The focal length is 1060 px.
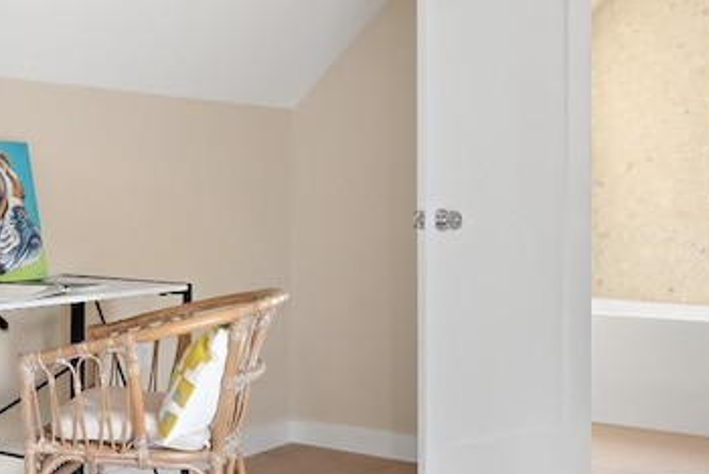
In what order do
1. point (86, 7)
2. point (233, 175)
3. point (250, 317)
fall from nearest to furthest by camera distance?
point (250, 317) → point (86, 7) → point (233, 175)

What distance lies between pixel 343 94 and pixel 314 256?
629 millimetres

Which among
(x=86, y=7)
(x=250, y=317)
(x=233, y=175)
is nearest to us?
(x=250, y=317)

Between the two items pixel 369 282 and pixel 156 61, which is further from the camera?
pixel 369 282

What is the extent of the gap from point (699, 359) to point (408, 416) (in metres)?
1.27

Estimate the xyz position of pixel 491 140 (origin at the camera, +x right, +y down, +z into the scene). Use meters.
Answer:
(0.41, -0.29, 3.20)

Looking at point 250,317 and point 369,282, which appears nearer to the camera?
point 250,317

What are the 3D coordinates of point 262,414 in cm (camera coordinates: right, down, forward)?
(-34, 66, 401)

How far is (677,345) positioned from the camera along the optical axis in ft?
14.2

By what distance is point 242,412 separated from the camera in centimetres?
241

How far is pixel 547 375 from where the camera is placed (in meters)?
3.37

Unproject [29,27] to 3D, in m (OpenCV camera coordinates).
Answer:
(-0.88, -0.57, 2.88)

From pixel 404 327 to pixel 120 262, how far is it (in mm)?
1087

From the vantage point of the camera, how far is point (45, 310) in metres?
3.13

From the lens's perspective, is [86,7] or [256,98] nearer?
[86,7]

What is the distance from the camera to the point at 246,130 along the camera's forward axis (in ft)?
12.7

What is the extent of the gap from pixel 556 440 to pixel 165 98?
5.52 ft

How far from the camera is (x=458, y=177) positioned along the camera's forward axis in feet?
10.3

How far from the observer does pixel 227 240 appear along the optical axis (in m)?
3.81

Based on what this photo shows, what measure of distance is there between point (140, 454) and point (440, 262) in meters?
1.14

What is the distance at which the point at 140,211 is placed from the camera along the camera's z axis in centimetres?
345

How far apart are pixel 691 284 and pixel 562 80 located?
2222mm

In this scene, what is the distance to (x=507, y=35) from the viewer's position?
127 inches
